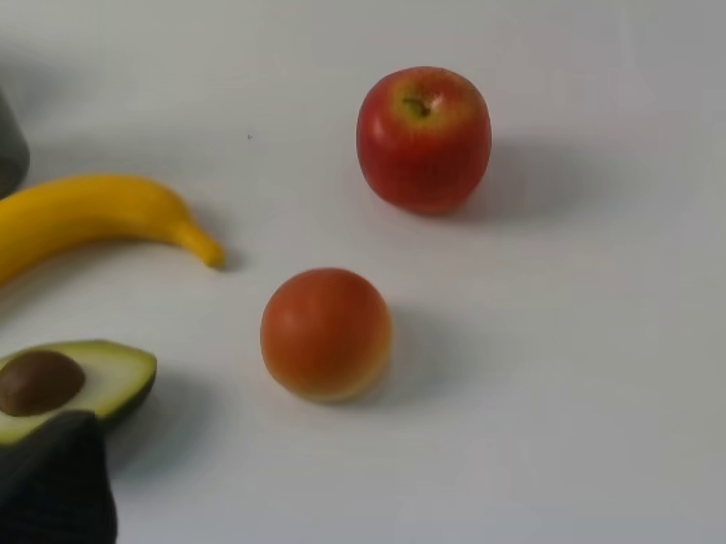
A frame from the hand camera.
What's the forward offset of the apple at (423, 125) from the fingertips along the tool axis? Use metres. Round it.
The gripper's remaining advance to be level with the apple at (423, 125) is 0.33 m.
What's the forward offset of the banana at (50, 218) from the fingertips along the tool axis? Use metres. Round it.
The gripper's remaining advance to be level with the banana at (50, 218) is 0.33 m.
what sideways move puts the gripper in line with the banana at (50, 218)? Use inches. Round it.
Lining my fingers up with the banana at (50, 218) takes a sideways move of 8 in left.
